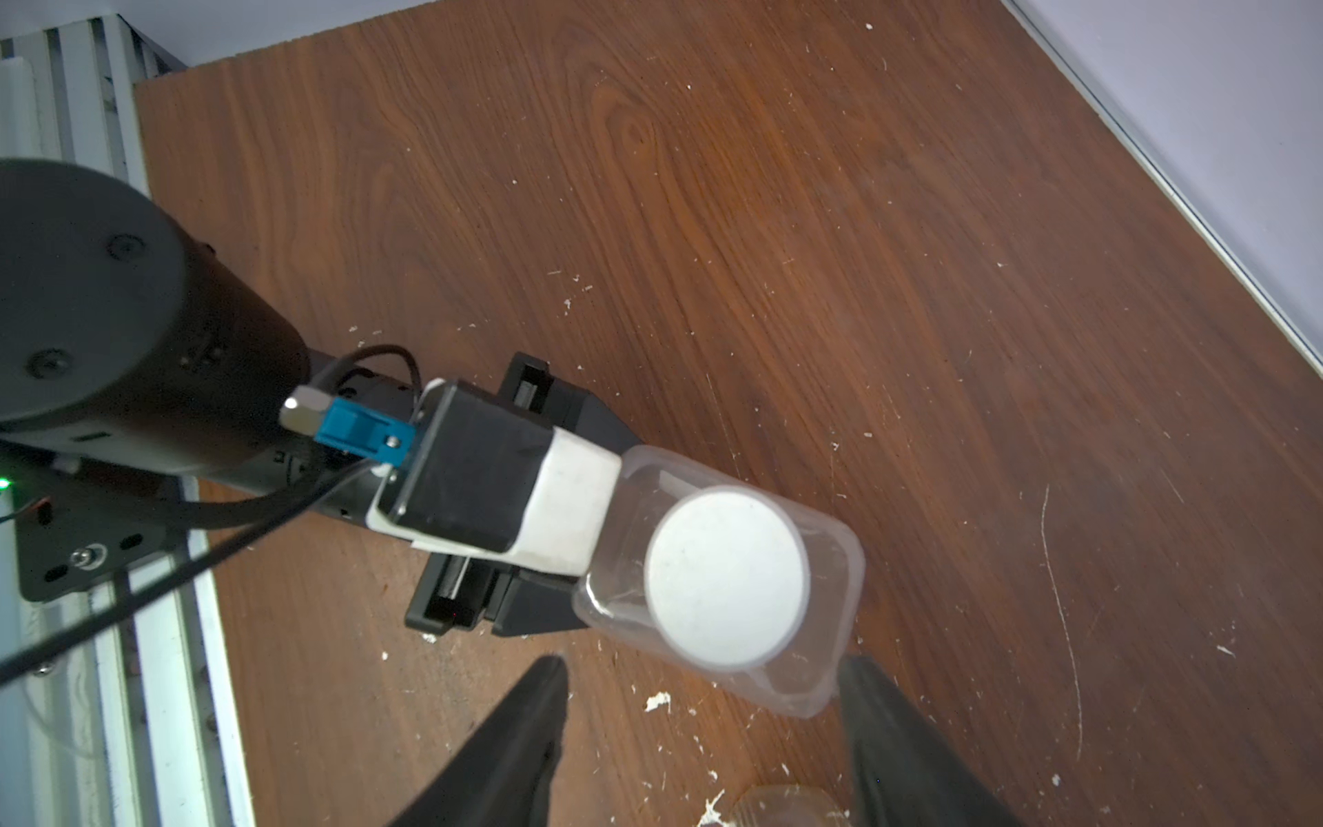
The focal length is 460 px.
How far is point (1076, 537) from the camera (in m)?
0.300
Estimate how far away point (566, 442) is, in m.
0.121
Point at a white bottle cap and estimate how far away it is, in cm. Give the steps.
Location: (727, 561)
Edges: (644, 578), (809, 578)
Span in pixels = 809 - 644 = 165 px
Real span ≈ 4.0 cm
Depth = focal length · real span / span in pixels = 460 · 4.0 / 165 = 11.2 cm
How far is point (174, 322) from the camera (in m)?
0.110
